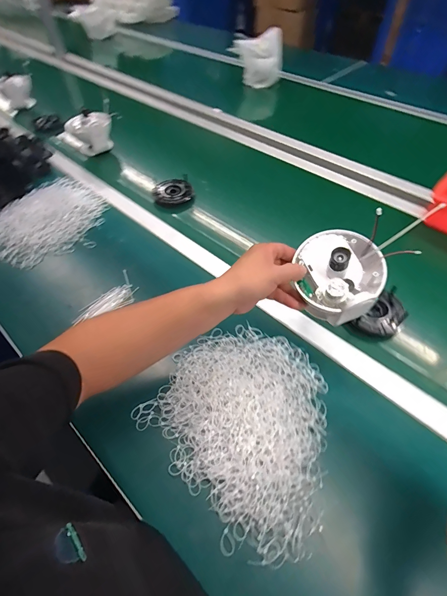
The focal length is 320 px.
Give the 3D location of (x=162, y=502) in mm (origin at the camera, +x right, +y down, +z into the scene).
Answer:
(-76, 256, 407)

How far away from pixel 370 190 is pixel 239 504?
852 millimetres

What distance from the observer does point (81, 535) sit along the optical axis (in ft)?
0.85

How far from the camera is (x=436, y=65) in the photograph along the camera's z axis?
1.93 metres

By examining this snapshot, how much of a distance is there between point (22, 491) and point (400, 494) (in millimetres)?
439

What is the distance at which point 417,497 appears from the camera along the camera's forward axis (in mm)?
420

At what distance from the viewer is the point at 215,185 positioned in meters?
1.06

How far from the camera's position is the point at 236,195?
1.05 meters

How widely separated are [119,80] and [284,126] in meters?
0.70

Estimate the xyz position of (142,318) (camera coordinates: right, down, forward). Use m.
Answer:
(-0.102, 0.026, 0.402)

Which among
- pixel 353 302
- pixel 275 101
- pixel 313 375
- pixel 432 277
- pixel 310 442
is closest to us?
pixel 353 302

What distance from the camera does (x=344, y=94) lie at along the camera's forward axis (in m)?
1.21

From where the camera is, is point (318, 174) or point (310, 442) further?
point (318, 174)

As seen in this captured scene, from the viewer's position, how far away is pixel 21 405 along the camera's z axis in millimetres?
317

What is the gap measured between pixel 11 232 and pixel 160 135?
0.56 metres

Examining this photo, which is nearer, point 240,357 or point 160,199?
point 240,357

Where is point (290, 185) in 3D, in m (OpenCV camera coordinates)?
(0.209, -0.354, 1.004)

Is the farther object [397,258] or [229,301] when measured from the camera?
[397,258]

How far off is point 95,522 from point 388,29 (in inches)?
97.92

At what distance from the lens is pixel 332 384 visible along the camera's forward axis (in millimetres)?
493

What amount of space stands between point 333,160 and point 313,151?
0.10 meters

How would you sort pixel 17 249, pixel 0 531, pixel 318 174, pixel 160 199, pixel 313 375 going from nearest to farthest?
pixel 0 531 < pixel 313 375 < pixel 17 249 < pixel 160 199 < pixel 318 174

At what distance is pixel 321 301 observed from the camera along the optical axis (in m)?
0.42
